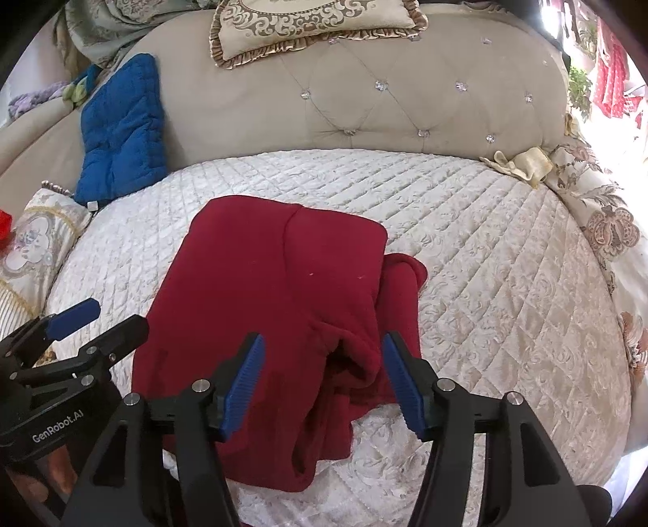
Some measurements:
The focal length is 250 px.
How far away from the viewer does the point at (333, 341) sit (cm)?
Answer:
~15.0 centimetres
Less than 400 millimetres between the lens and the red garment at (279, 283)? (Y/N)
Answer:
Y
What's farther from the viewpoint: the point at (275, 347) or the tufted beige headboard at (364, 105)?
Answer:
The tufted beige headboard at (364, 105)
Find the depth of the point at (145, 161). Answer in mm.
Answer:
~505 millimetres
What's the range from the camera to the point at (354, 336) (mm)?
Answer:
~150 millimetres
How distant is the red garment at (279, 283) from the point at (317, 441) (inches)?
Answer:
~4.4 inches
